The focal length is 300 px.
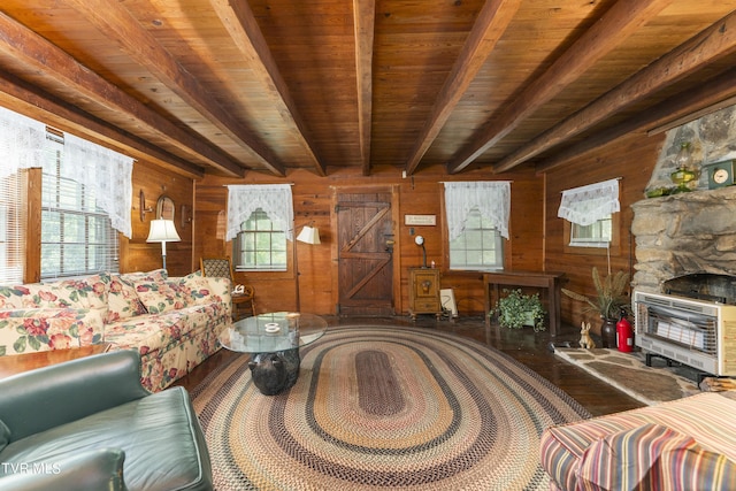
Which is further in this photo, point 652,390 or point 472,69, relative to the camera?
point 652,390

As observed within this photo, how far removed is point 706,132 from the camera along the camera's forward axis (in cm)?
229

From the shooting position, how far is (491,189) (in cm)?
436

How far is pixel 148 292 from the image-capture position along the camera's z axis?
9.16ft

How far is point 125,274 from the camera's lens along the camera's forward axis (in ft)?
10.1

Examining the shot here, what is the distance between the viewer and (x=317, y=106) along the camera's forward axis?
2.54 m

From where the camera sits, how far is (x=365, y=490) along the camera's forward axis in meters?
1.34

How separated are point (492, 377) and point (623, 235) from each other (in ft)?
7.08

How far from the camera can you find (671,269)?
8.07 ft

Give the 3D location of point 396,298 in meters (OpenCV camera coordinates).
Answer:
(0.43, 0.80, 4.46)

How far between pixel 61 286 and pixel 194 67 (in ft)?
6.18

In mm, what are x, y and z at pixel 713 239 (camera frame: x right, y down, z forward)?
(2611, -43, 2230)

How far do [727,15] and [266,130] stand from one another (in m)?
3.28

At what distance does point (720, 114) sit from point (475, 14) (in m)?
2.17

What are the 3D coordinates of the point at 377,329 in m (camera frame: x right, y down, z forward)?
(0.12, 1.05, 3.71)

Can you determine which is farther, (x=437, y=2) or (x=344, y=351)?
(x=344, y=351)

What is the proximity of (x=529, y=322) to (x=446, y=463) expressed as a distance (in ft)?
9.14

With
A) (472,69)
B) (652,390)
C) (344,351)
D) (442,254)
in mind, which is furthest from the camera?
(442,254)

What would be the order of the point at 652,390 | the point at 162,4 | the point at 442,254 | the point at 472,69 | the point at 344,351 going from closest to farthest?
1. the point at 162,4
2. the point at 472,69
3. the point at 652,390
4. the point at 344,351
5. the point at 442,254

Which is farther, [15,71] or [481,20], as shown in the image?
[15,71]

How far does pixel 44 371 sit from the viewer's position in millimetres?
1184

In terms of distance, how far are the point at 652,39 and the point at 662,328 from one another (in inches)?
84.0

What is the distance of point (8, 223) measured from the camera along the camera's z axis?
2188 mm
